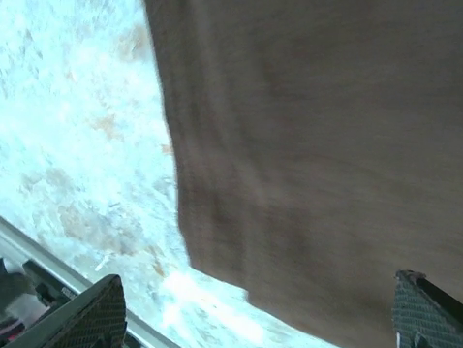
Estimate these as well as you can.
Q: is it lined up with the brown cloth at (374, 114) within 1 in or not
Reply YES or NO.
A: NO
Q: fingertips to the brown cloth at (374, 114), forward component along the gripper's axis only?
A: around 2.4 in
